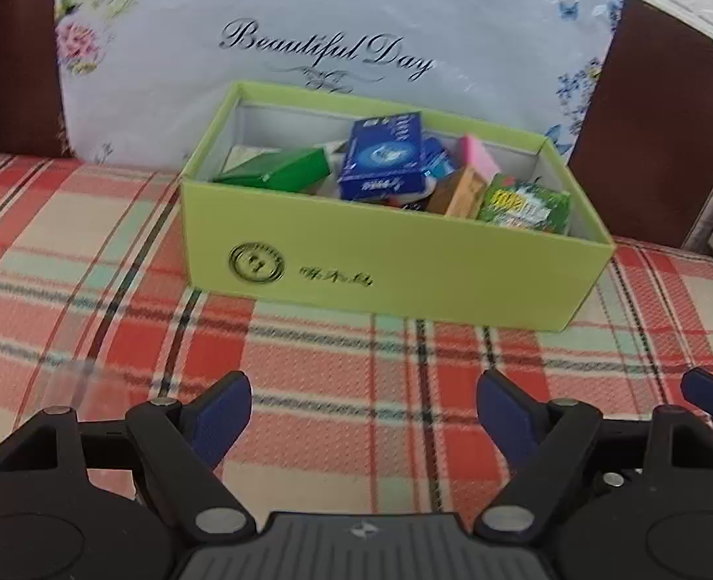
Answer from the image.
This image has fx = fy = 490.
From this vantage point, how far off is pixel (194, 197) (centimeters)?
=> 26.4 cm or so.
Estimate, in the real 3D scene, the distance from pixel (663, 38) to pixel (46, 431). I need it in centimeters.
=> They're about 50.0 cm apart.
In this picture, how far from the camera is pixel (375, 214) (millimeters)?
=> Roughly 271 mm.
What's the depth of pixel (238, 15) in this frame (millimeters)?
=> Close to 332 mm.
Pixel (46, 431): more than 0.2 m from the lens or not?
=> no
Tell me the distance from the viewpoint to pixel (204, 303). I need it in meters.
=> 0.312 m, roughly.
